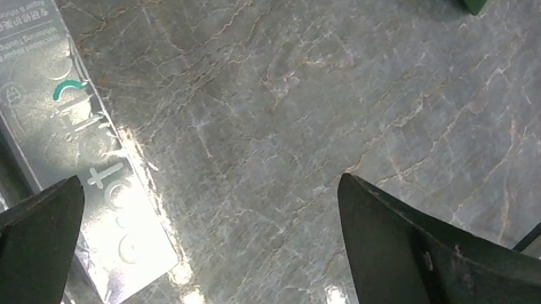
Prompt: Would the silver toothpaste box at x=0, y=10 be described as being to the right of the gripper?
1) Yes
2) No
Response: 2

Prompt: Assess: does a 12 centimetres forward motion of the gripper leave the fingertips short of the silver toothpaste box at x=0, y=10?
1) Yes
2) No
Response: 2

